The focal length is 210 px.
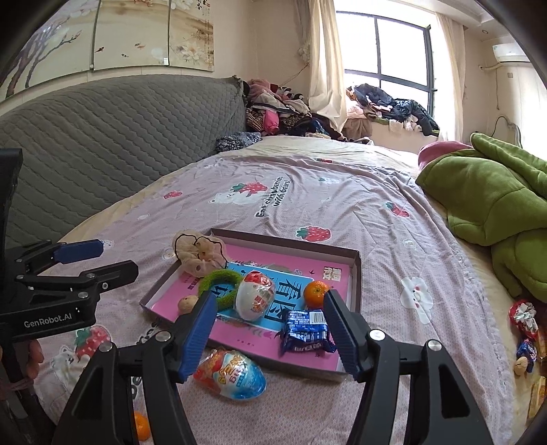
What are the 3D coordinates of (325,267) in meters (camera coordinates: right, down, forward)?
(0.094, 0.049, 0.358)

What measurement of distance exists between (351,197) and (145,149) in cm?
90.0

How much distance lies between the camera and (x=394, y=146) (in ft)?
7.184

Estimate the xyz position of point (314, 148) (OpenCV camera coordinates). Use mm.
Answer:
(261, -561, 1190)

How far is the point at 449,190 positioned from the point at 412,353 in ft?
2.294

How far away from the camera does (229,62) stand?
5.056 ft

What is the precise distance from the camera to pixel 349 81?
7.439 feet

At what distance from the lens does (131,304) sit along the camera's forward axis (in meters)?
0.295

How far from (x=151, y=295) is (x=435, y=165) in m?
0.873

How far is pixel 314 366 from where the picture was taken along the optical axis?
21.3 cm

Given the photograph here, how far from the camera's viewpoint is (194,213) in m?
0.543

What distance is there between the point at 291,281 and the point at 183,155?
40.15 inches

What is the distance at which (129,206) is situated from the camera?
620mm

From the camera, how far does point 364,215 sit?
1.628 ft

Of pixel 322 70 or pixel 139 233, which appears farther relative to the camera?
pixel 322 70

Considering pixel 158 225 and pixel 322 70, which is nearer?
pixel 158 225

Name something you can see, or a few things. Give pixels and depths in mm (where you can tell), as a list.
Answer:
- curtained window (386, 51)
- strawberry-print sheet (342, 205): 538 mm

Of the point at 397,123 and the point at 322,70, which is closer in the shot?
the point at 322,70
